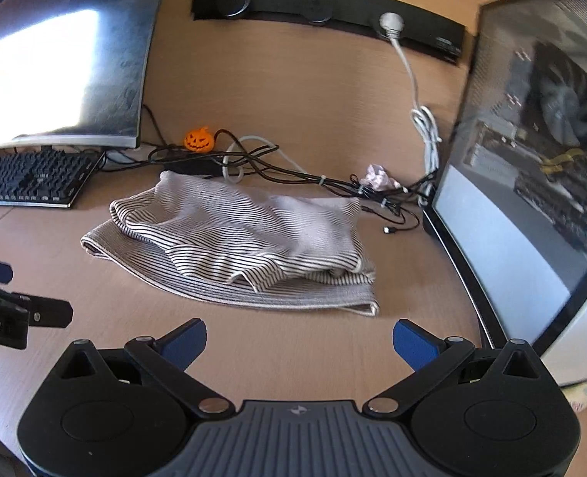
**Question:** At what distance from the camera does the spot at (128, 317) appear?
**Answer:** about 8.7 in

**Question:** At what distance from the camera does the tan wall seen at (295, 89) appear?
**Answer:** about 18.2 in

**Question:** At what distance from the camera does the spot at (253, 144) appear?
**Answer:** about 19.2 in

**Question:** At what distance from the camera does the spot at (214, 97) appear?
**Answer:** about 18.9 in

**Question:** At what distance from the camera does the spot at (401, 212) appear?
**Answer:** about 18.7 in

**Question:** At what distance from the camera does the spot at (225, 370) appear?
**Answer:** about 7.9 in

